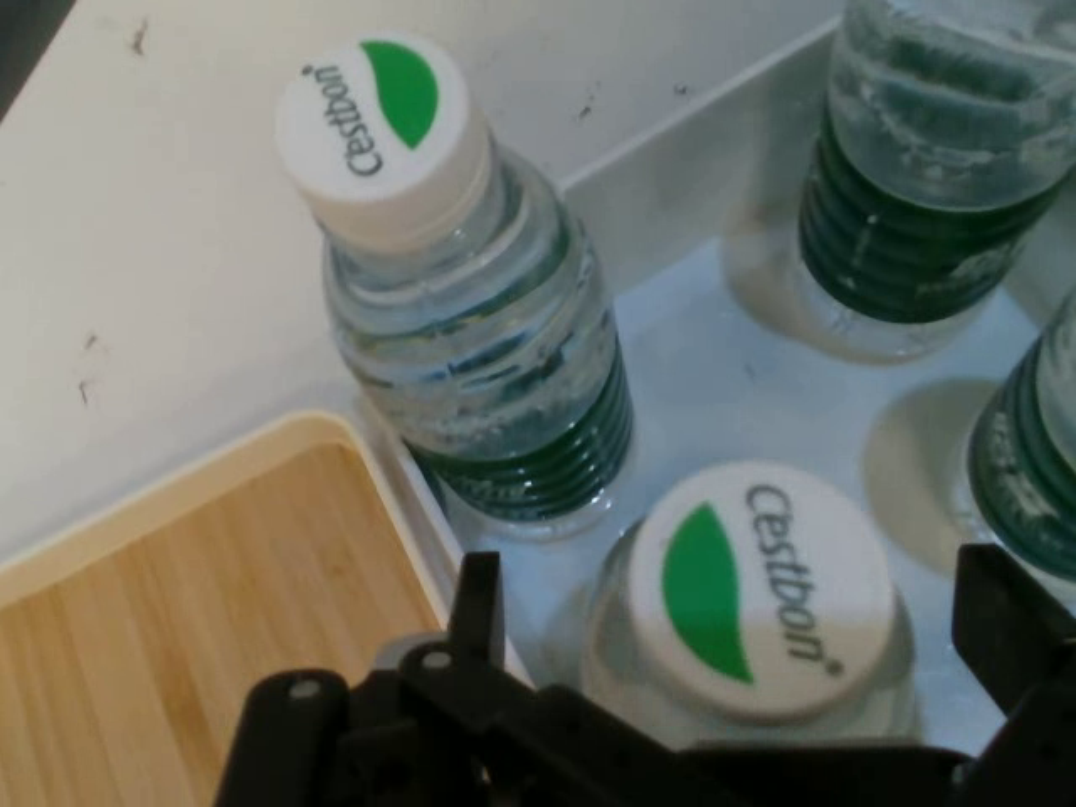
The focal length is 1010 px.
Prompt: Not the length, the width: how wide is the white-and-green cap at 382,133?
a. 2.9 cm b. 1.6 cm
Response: a. 2.9 cm

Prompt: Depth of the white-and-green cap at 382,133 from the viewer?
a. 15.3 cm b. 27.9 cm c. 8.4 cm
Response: a. 15.3 cm

